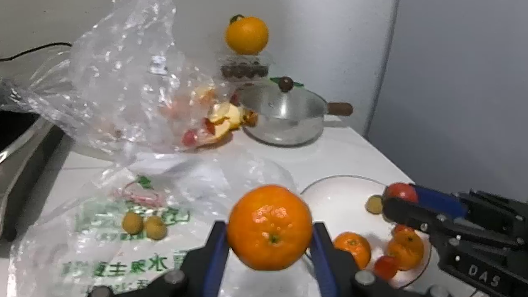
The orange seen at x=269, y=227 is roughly 0.039 meters across.
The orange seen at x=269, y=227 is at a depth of 0.103 meters.
